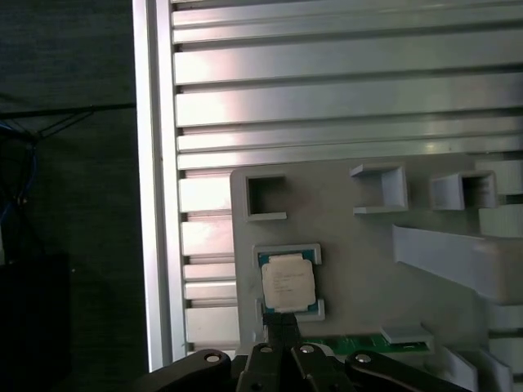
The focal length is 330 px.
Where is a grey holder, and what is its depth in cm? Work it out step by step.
Pixel: (386, 180)
Edges: (377, 163), (380, 212)
Size in pixels = sqrt((380 - 377)**2 + (212 - 163)**2) = 49 px
Physical size ~ 3.8 cm
Distance = focal length * physical size / size in pixels = 330 * 3.8 / 49 = 25.6 cm
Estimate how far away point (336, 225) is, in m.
0.288
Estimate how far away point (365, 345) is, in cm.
26.8
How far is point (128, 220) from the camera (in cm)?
114.4
